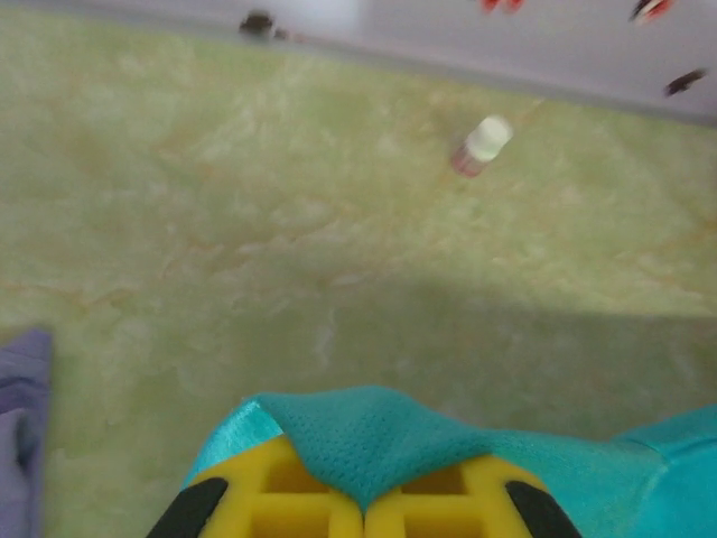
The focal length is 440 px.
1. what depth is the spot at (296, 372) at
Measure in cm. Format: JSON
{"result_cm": 27.8}
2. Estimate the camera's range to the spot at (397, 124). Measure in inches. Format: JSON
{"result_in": 15.1}
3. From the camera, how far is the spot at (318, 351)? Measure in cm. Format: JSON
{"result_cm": 28.7}
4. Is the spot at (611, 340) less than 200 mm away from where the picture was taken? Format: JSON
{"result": false}
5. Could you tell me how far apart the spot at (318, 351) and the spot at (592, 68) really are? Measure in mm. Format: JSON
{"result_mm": 431}
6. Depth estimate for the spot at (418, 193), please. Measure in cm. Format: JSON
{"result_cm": 36.1}
